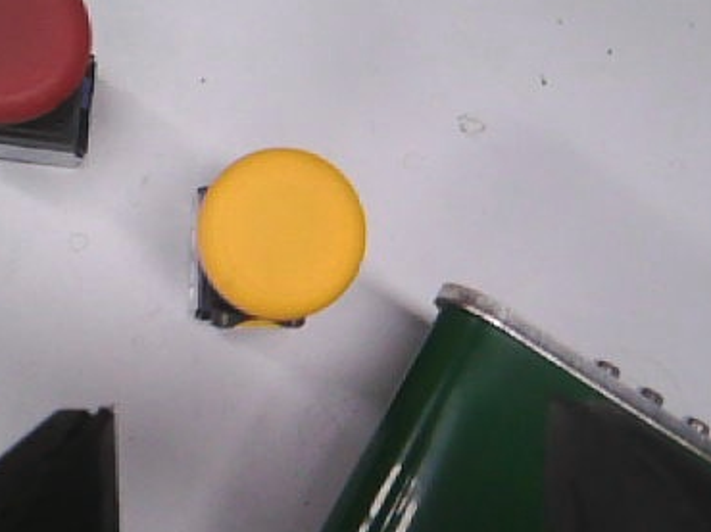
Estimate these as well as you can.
Q: camera to point (293, 413) distance pls
Options: 15 centimetres | 28 centimetres | 4 centimetres | 8 centimetres
A: 28 centimetres
Q: which one closer to camera, point (275, 281) or point (70, 239)?
Options: point (275, 281) | point (70, 239)
A: point (275, 281)
Q: Quick one: depth of point (220, 18)?
Options: 55 centimetres | 15 centimetres | 8 centimetres | 29 centimetres
A: 29 centimetres
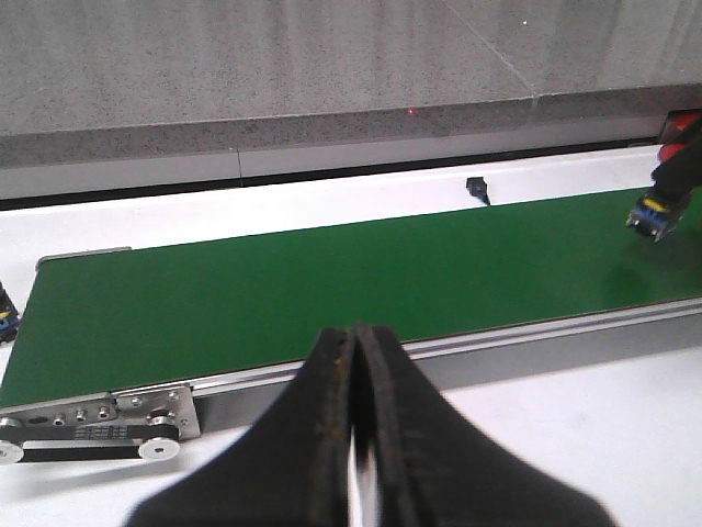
Q: camera to point (574, 481) distance pls
Options: 16 centimetres | 25 centimetres | 40 centimetres | 10 centimetres
A: 40 centimetres
Q: which one closer to camera, point (167, 249) or point (574, 450)?
Options: point (574, 450) | point (167, 249)
A: point (574, 450)
Q: Quick one: depth of point (640, 40)?
Options: 126 centimetres | 81 centimetres | 52 centimetres
A: 81 centimetres
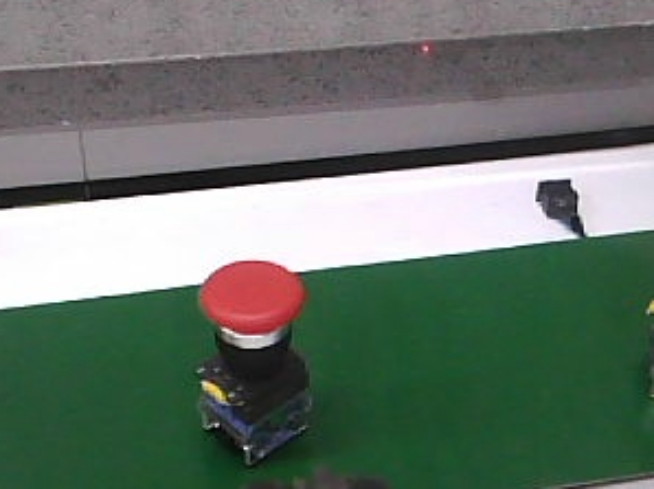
Q: camera to point (148, 148) distance pls
Options: 31 centimetres | 67 centimetres
A: 67 centimetres
Q: which one closer to camera, point (413, 483) or point (5, 40)?
Options: point (5, 40) | point (413, 483)
A: point (413, 483)
Q: Quick one: depth of point (437, 319)?
Options: 210 centimetres | 24 centimetres | 101 centimetres | 49 centimetres
A: 49 centimetres
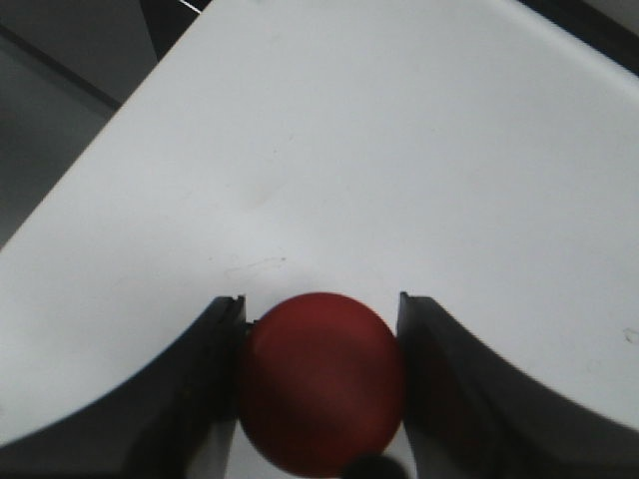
Q: camera to point (519, 352) distance pls
Options: 119 centimetres | 20 centimetres | 66 centimetres | 37 centimetres
A: 20 centimetres
Q: which one closer to camera, point (79, 456) or point (178, 318)?
Options: point (79, 456) | point (178, 318)
A: point (79, 456)
Q: Quick one: depth of point (210, 88)?
Options: 35 centimetres | 21 centimetres
A: 21 centimetres
